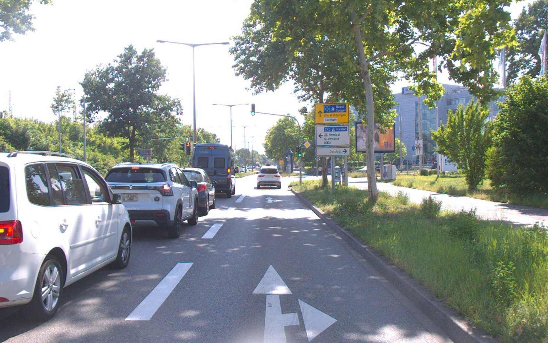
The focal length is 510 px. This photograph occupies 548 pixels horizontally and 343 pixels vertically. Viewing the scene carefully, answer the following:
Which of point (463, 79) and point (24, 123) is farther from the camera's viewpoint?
point (24, 123)

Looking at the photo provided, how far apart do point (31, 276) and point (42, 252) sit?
24cm

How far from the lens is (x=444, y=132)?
98.6 ft

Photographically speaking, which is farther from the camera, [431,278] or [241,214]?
[241,214]

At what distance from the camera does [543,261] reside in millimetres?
6127

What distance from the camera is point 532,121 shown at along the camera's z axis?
19.7 m

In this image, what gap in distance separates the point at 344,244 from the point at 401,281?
373 centimetres

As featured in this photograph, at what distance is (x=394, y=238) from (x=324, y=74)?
22602 millimetres

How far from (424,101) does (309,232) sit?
1145 cm

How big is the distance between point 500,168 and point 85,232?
21.1 metres

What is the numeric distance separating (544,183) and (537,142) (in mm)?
1704

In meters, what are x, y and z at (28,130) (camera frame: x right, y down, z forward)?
(-27.32, -4.36, 57.02)

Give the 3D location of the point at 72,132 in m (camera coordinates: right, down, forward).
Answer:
(-27.03, -4.95, 68.83)

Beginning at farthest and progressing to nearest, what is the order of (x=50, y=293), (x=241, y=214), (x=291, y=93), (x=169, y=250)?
(x=291, y=93) > (x=241, y=214) > (x=169, y=250) > (x=50, y=293)

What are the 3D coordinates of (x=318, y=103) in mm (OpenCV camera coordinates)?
(2552, -3724, 29415)

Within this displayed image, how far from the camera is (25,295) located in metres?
4.69

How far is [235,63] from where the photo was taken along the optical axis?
3148 centimetres

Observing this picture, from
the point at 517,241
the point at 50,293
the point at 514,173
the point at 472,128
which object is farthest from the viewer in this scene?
the point at 472,128

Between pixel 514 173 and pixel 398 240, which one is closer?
pixel 398 240

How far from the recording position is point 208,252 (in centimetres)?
928

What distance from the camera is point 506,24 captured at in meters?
6.39

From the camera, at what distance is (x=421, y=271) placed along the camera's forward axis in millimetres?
6335

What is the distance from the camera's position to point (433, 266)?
20.8ft
